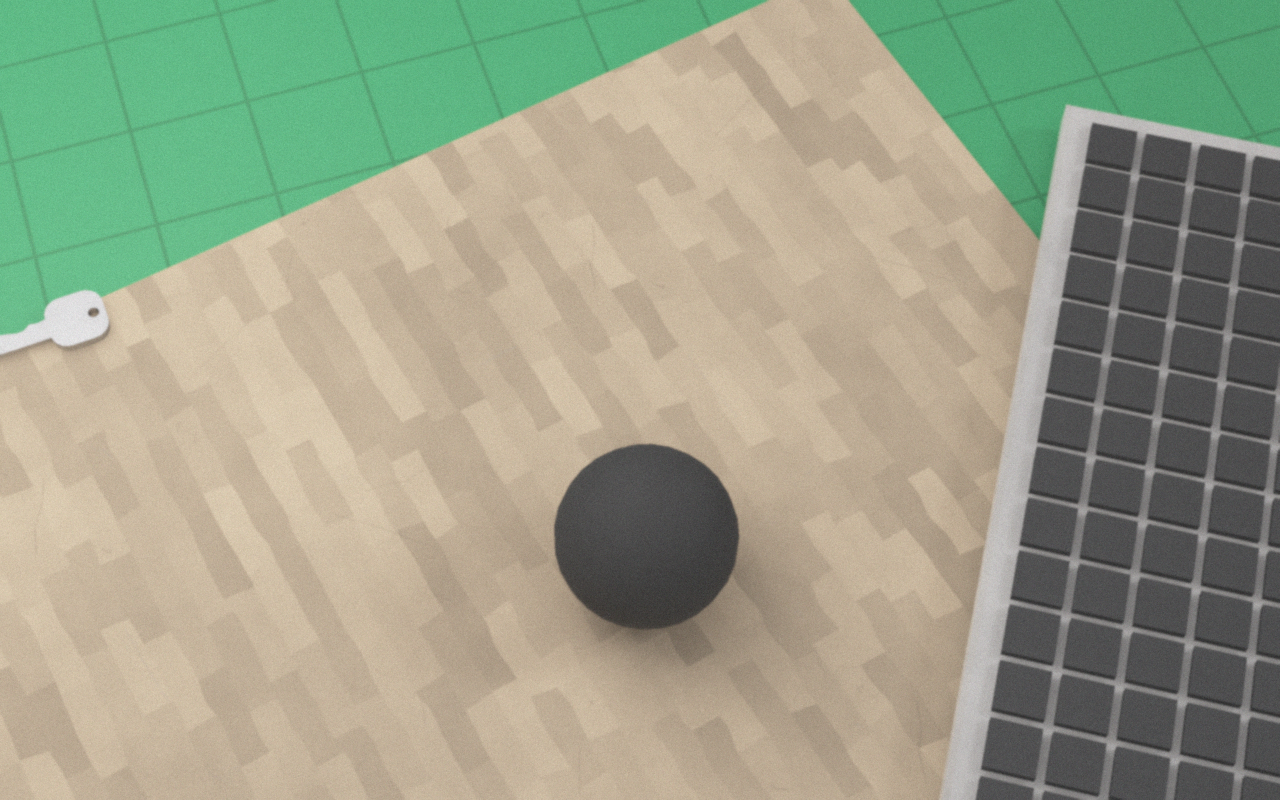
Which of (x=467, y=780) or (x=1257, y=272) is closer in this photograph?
(x=467, y=780)

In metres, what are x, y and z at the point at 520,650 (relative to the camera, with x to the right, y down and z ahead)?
(-0.037, 0.078, 0.676)

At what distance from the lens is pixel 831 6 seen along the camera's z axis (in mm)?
806

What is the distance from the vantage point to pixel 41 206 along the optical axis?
757 millimetres

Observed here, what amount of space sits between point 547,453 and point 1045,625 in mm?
169

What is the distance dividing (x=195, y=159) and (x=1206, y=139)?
35.6 centimetres

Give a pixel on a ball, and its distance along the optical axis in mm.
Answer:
(646, 536), 636 mm

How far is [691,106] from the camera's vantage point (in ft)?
2.57

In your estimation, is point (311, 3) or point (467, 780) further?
point (311, 3)

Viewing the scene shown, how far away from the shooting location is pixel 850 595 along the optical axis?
68.8 centimetres

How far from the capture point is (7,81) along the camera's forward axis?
784 millimetres

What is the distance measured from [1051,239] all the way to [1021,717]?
0.17m

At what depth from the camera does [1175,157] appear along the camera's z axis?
754 millimetres

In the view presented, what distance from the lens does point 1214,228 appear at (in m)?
0.74

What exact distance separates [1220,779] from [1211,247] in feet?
0.62

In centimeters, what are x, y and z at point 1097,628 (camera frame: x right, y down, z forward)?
(14.0, 7.0, 66.5)

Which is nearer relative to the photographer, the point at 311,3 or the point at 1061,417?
the point at 1061,417

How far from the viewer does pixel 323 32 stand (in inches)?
31.41
